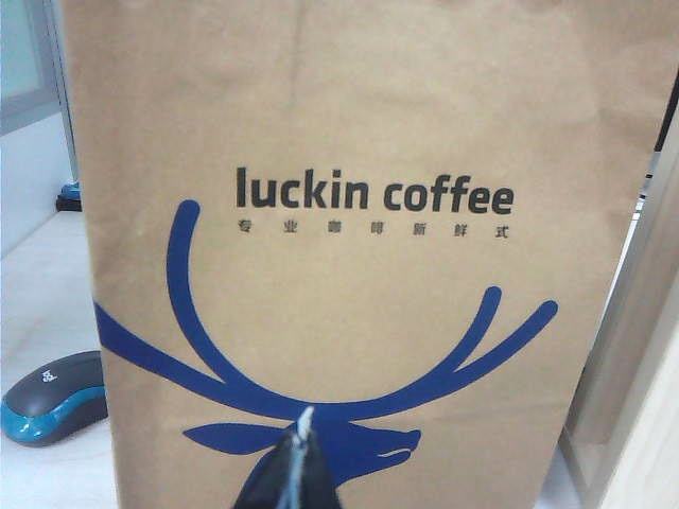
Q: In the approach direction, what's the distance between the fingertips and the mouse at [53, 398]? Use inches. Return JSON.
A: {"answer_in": 6.7}
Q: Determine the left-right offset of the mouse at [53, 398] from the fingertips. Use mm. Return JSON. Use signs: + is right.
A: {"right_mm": -190}
